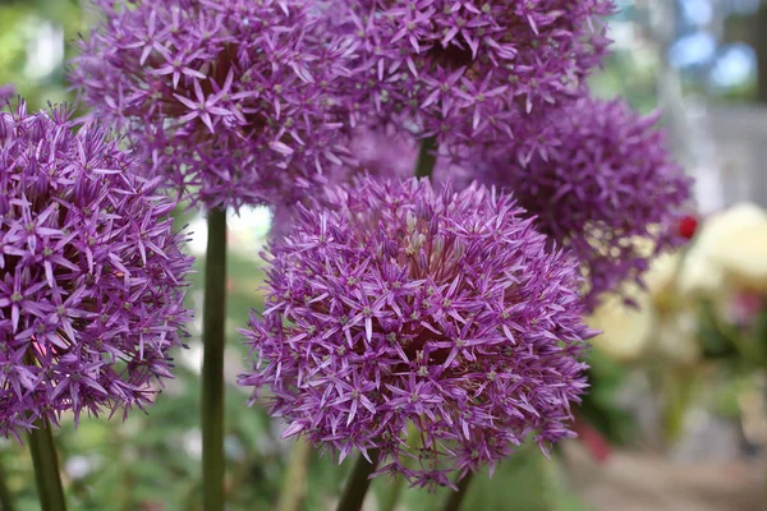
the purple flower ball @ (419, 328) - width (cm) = 11
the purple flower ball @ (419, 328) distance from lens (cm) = 40
